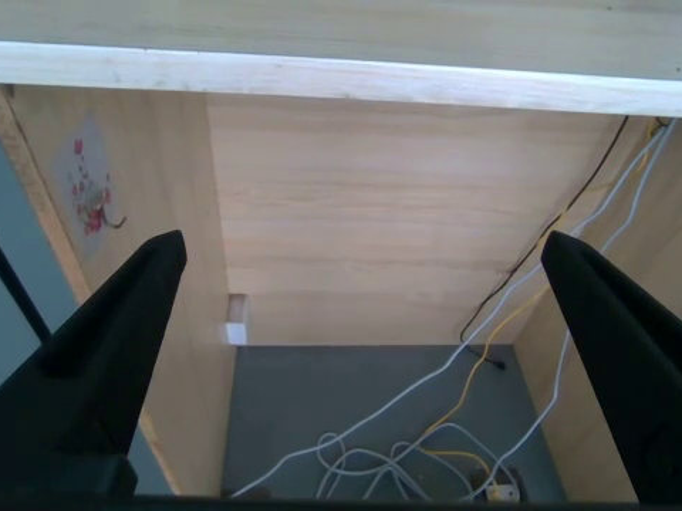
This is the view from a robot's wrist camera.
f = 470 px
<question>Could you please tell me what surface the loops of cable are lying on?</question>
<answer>A grey floor.</answer>
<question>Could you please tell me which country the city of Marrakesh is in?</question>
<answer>Marrakesh is in Morocco.</answer>
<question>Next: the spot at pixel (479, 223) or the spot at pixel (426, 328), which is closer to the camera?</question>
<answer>the spot at pixel (479, 223)</answer>
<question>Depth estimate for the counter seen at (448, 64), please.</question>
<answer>about 21.4 cm</answer>
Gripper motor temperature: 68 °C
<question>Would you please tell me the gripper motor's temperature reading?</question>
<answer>The gripper motor temperature reads 68 °C.</answer>
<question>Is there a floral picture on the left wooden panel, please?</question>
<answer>Yes, there is.</answer>
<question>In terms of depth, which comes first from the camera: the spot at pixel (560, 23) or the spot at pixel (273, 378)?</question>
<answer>the spot at pixel (560, 23)</answer>
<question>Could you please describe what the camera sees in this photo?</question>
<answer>The view looks into a pale wooden structure with panels at the back and sides and a wooden edge across the top. Light-coloured, yellow and black cables hang down on the right, and some of them lie in loops on the grey floor. Two dark gripper fingers reach in from the left and right.</answer>
